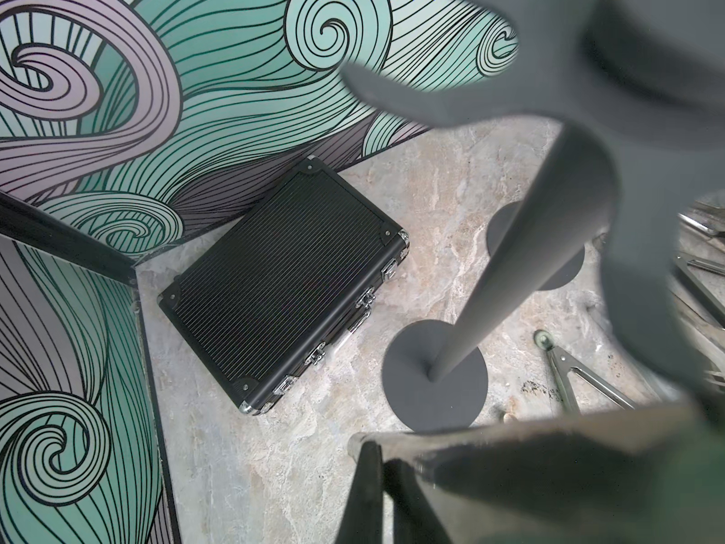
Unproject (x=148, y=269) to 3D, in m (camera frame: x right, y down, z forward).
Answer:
(-0.354, -0.003, 0.537)

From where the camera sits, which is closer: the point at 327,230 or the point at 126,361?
the point at 327,230

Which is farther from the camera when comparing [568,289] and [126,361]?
[126,361]

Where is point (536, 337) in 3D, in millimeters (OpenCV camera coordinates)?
(239, 84, 400)

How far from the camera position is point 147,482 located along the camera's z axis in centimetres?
43.4

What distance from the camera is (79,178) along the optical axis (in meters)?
0.42

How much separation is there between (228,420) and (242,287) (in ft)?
0.56

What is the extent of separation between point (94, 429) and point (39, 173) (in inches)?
11.78

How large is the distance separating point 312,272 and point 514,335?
29.1cm

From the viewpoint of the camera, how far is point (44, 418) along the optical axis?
14.12 inches

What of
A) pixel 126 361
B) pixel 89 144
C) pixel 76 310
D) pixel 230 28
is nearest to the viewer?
pixel 230 28

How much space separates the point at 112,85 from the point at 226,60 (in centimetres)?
12.2

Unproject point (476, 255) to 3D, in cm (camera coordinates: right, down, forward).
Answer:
(17.7, -2.4, 46.0)

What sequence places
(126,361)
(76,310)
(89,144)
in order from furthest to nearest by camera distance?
(126,361) → (76,310) → (89,144)

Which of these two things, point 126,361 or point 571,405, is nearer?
point 571,405

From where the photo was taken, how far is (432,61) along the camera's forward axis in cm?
48.0

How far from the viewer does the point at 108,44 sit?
33.0 cm

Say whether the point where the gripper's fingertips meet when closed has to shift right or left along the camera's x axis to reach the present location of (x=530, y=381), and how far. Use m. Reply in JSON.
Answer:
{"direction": "right", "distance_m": 0.216}

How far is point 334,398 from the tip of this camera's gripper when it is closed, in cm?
34.6

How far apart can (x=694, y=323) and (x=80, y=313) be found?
842 millimetres

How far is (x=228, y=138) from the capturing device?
456 mm

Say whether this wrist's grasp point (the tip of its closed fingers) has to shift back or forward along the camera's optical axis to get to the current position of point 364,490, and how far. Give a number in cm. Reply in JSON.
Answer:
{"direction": "back", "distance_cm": 2.3}

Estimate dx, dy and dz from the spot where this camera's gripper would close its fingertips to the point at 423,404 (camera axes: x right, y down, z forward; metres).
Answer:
(0.075, 0.112, 0.302)

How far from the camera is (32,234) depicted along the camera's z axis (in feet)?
1.40

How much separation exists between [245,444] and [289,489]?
0.08m

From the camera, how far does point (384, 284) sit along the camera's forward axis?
468 millimetres

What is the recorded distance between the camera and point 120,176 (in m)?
0.44
